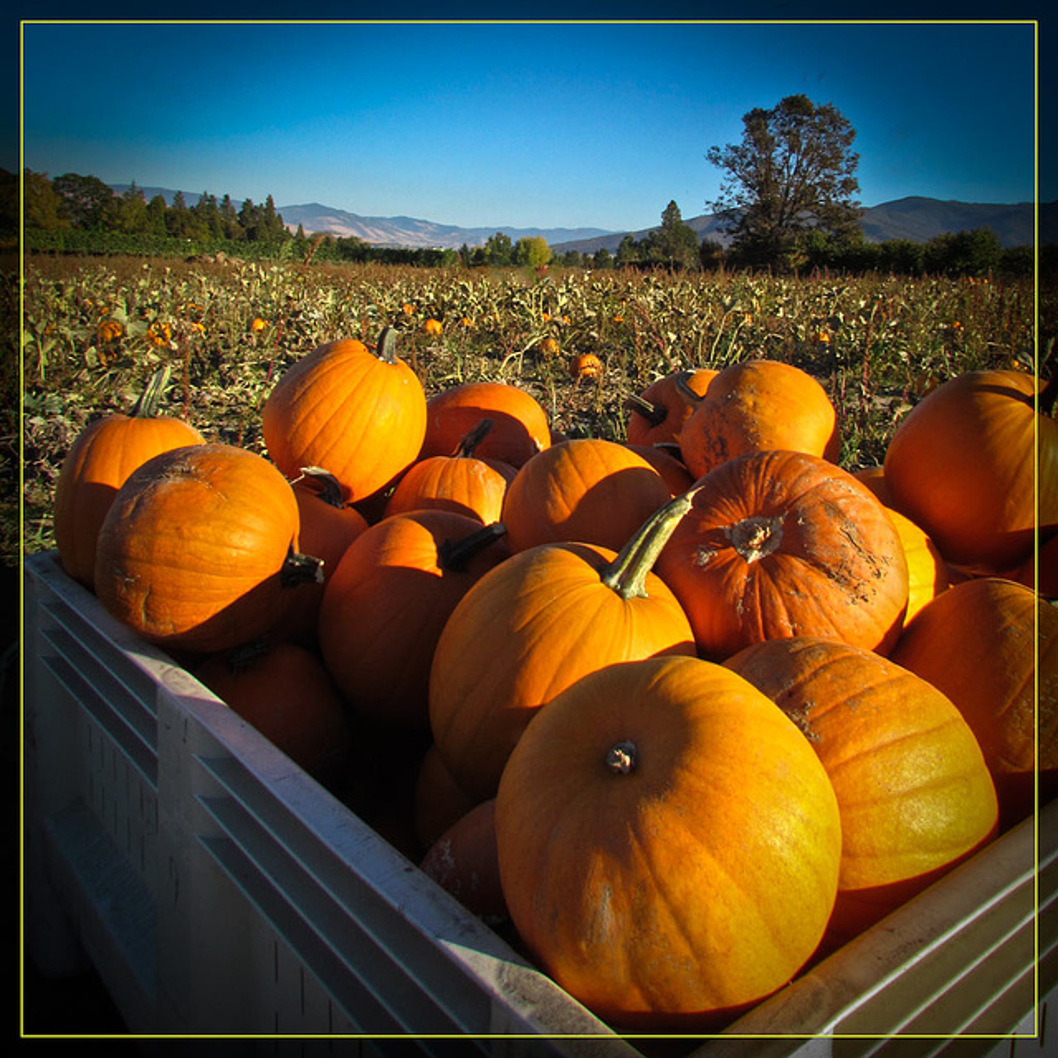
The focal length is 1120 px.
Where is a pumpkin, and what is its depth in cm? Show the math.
Position in the image: (668, 842)
Edges: (629, 663), (705, 1027)
Size in the image = √((705 - 629)² + (1027 - 663)²) = 372 px
Physical size ≈ 29.6 cm
Distance from the camera = focal length × physical size / size in the image = 1120 × 29.6 / 372 = 89.1 cm
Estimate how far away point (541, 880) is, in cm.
90.2
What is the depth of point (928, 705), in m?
1.055
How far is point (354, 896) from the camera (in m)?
0.901
